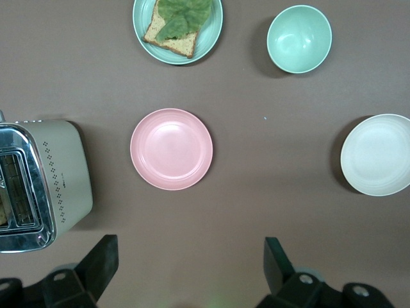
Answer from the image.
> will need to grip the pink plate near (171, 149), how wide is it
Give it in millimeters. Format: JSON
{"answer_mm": 201}
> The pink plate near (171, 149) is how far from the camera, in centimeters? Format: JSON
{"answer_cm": 61.6}
